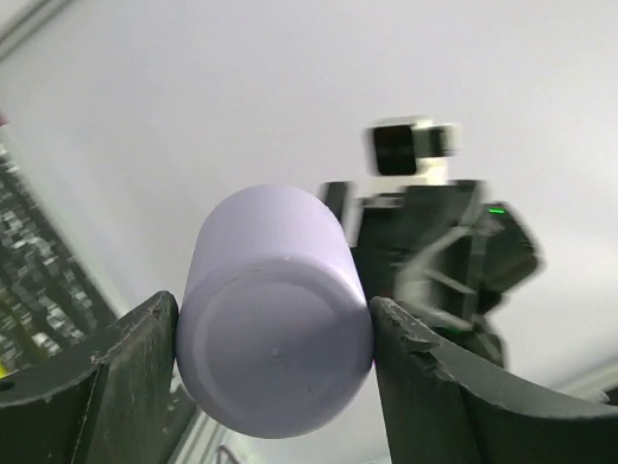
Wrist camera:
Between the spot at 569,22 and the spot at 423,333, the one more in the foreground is the spot at 423,333.
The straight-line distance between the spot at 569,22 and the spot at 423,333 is 79.2 centimeters.
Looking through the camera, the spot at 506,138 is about 76.3 centimeters away.
